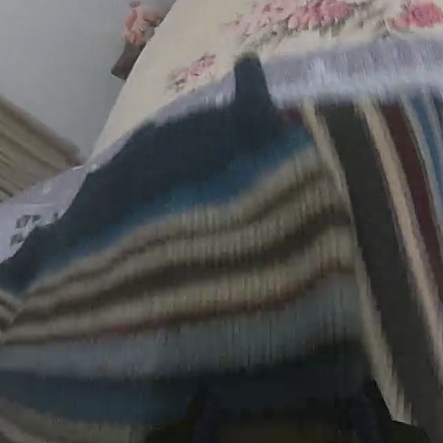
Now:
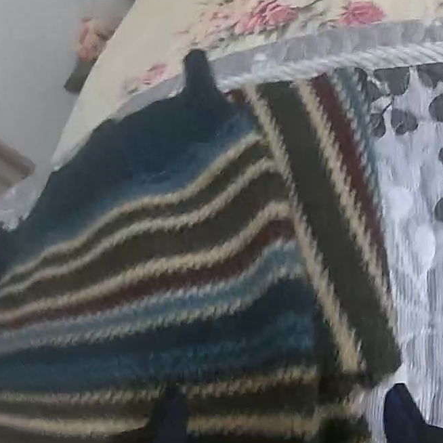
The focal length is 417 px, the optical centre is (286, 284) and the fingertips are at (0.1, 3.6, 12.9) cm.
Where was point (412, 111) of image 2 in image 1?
out of view
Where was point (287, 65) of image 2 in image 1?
[350, 80]
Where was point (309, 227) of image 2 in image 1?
[367, 273]
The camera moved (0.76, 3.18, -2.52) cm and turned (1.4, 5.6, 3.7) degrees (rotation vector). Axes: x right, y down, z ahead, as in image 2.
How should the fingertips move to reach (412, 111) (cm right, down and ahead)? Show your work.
In image 1: out of view, so can't triangulate
Depth ≈ 23.6 cm
Right of the camera ≈ 7.9 cm
Down from the camera ≈ -10.8 cm
From the fingertips = (right, down, depth) - fingertips = (7.9, -10.8, 23.6) - (0.1, 3.6, 12.9) = (7.8, -14.4, 10.7) cm
Between the fingers? no
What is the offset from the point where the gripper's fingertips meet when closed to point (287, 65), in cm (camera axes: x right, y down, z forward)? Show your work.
In image 1: (350, 80)
Lens distortion: too large to triangulate
Depth ≈ 26.7 cm
Right of the camera ≈ 0.1 cm
Down from the camera ≈ -15.6 cm
From the fingertips = (right, down, depth) - fingertips = (0.1, -15.6, 26.7) - (0.1, 3.6, 12.9) = (0.0, -19.2, 13.8) cm
Between the fingers? no
